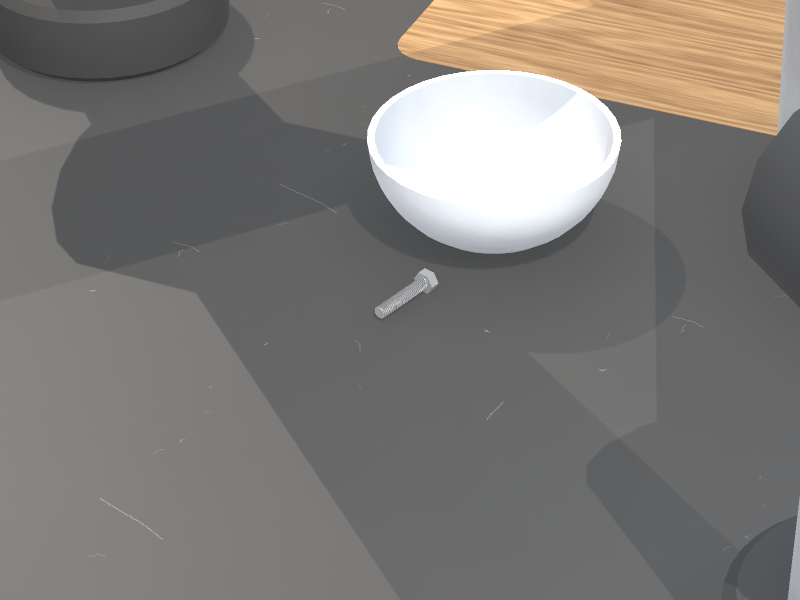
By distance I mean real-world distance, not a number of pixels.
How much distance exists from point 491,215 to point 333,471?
12.2 centimetres

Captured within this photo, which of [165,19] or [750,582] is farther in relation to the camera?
[165,19]

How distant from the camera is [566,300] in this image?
0.838m

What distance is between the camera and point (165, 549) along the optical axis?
0.732 m

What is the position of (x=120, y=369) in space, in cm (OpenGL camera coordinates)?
(-10.1, -2.5, -80.9)

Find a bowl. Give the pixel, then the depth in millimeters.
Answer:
(493,157), 901 millimeters

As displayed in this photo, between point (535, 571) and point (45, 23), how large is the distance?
0.368 m

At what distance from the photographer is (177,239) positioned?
875 millimetres

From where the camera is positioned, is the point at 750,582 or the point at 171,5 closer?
the point at 750,582

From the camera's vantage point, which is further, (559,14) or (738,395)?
(559,14)

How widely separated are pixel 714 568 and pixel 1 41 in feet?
1.404

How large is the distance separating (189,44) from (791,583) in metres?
0.430

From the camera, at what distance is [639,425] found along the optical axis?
778 millimetres

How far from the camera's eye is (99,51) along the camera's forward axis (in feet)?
3.146

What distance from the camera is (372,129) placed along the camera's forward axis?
33.95 inches

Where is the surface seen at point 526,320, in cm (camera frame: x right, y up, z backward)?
(4.7, -0.8, -82.8)

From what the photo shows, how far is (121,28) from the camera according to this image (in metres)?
0.954

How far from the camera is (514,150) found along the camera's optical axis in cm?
90.0
